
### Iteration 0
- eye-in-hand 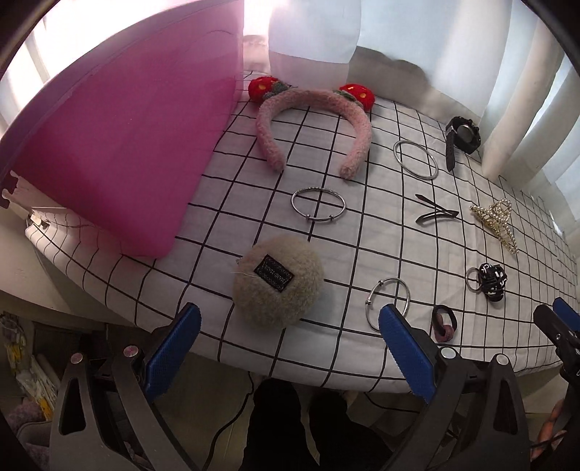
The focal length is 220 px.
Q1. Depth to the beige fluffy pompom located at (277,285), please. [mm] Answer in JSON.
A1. {"value_mm": 153}

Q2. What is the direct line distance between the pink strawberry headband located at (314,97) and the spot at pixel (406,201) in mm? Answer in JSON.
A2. {"value_mm": 194}

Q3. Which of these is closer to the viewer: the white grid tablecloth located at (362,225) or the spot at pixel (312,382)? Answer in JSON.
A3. {"value": "spot at pixel (312,382)"}


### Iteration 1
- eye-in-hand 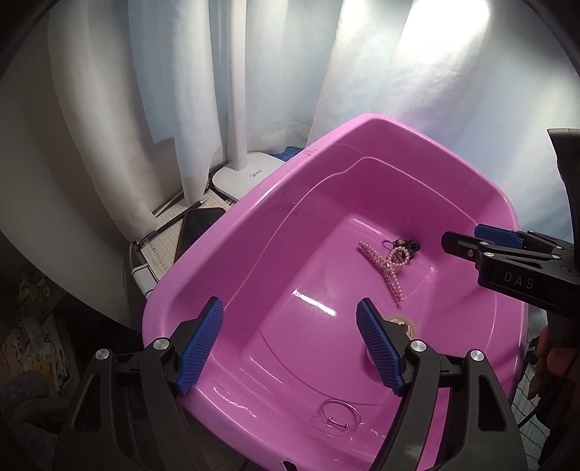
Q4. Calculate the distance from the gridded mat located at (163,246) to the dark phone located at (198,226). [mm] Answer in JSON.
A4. {"value_mm": 70}

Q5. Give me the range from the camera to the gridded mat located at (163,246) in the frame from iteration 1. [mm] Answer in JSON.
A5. {"value_mm": 330}

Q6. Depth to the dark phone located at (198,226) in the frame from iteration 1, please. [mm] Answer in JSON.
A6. {"value_mm": 353}


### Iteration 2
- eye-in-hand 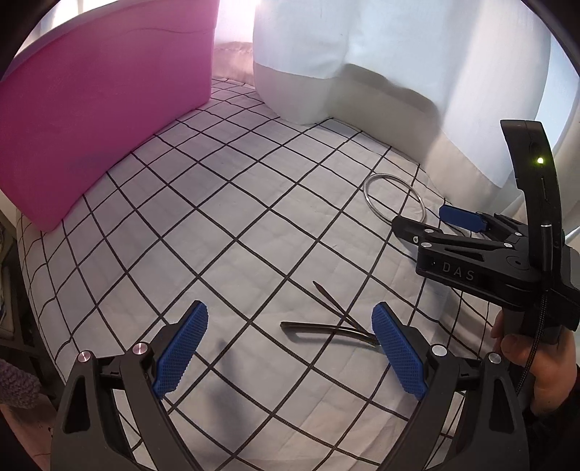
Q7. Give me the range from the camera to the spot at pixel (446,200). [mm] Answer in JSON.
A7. {"value_mm": 221}

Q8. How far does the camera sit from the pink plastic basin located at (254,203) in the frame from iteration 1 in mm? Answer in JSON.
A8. {"value_mm": 141}

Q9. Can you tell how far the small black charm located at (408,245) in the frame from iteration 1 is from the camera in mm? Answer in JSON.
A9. {"value_mm": 327}


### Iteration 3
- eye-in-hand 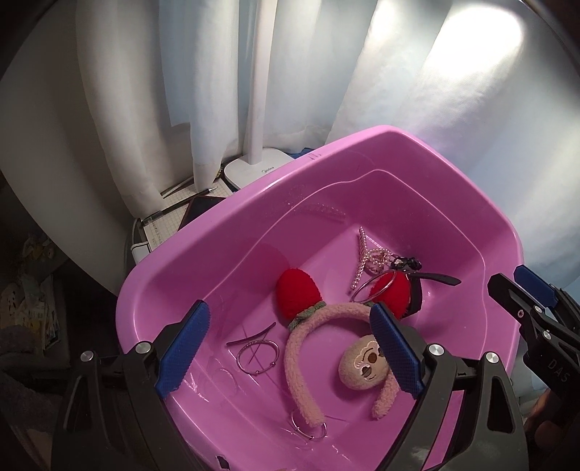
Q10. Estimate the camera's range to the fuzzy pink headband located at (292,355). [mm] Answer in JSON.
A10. {"value_mm": 237}

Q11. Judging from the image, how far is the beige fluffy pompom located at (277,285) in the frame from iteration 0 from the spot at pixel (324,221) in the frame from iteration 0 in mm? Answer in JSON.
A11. {"value_mm": 93}

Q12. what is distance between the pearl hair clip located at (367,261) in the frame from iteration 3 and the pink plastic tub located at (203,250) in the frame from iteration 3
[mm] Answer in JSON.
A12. {"value_mm": 262}

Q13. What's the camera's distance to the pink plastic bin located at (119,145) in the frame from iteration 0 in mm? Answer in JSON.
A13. {"value_mm": 88}

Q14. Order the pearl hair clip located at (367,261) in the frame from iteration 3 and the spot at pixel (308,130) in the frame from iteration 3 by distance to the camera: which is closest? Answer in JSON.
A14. {"value": "pearl hair clip located at (367,261) in the frame from iteration 3"}

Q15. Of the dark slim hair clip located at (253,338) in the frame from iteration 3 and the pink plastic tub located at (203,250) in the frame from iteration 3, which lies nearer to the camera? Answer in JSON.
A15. {"value": "pink plastic tub"}

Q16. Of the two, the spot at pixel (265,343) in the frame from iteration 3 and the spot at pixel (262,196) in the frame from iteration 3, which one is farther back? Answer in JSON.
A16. {"value": "spot at pixel (265,343) in the frame from iteration 3"}

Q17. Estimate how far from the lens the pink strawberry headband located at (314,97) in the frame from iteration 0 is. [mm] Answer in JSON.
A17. {"value_mm": 270}

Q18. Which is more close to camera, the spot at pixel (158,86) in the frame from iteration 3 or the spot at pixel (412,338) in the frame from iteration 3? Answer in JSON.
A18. {"value": "spot at pixel (412,338) in the frame from iteration 3"}

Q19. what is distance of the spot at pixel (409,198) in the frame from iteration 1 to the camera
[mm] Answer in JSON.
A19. {"value_mm": 297}

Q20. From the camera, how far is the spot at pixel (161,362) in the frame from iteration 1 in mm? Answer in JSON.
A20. {"value_mm": 62}

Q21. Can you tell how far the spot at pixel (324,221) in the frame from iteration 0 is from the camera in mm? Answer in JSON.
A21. {"value_mm": 217}

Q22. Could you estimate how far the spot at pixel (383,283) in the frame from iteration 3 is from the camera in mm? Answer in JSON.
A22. {"value_mm": 270}

